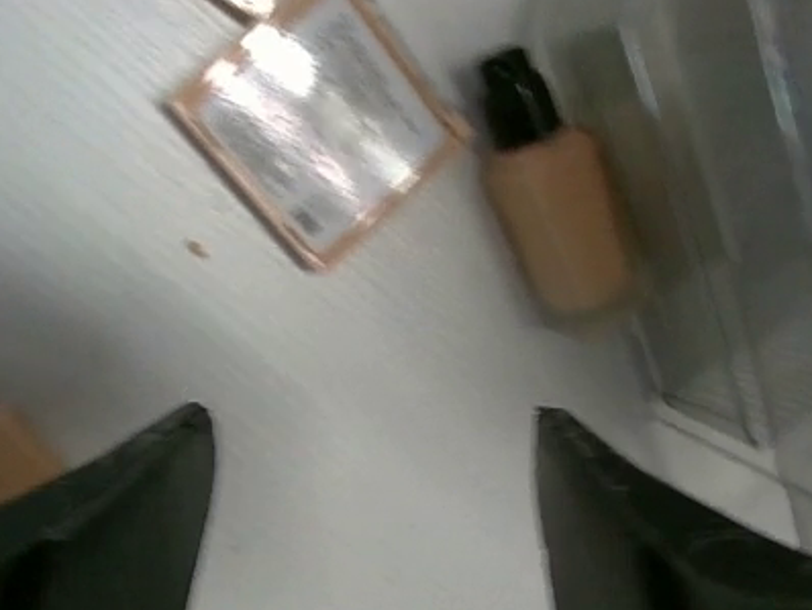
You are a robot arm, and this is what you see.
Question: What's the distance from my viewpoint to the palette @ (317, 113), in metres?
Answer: About 0.253 metres

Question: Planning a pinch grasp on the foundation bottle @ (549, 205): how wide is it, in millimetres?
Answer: About 40 millimetres

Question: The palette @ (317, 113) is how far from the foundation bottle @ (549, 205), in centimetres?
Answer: About 8.0 centimetres

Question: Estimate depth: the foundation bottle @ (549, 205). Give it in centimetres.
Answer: About 26.2 centimetres

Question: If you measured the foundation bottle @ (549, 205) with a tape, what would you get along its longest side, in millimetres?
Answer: About 93 millimetres

